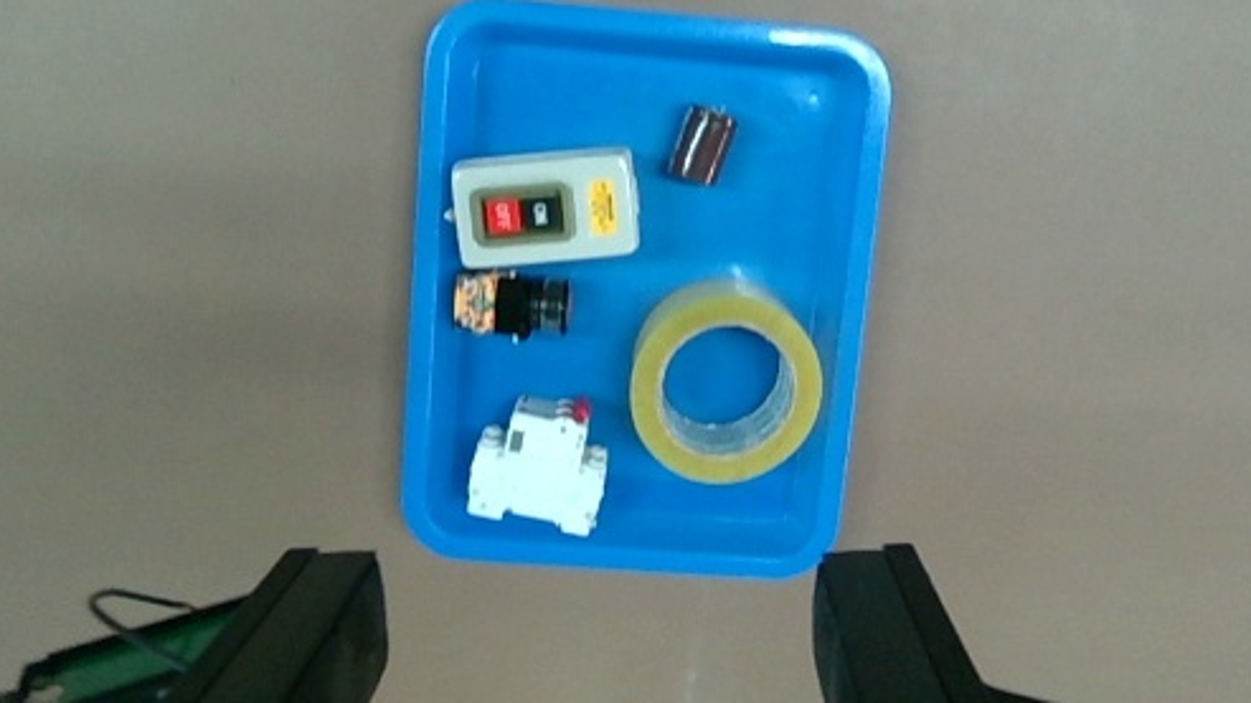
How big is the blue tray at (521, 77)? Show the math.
Real size ≈ 33.0 cm
Edge pixels: (611, 566), (664, 16)
Size in the image = √((664 - 611)² + (566 - 16)²) = 553 px
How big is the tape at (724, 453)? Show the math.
Real size ≈ 11.9 cm
Edge pixels: (725, 280), (725, 483)
Size in the image = 483 - 280 = 203 px
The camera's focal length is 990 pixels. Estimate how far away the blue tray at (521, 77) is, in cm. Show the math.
Distance = focal length × real size / size in the image = 990 × 33.0 / 553 = 59.1 cm
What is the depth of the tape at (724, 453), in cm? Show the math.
Distance = focal length × real size / size in the image = 990 × 11.9 / 203 = 58.0 cm
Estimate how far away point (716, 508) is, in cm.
62.4
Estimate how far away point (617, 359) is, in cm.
60.9
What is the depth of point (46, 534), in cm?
60.9
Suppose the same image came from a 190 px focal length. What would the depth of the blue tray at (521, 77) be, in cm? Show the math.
Distance = focal length × real size / size in the image = 190 × 33.0 / 553 = 11.3 cm
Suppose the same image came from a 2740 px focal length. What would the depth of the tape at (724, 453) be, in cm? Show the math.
Distance = focal length × real size / size in the image = 2740 × 11.9 / 203 = 160.6 cm
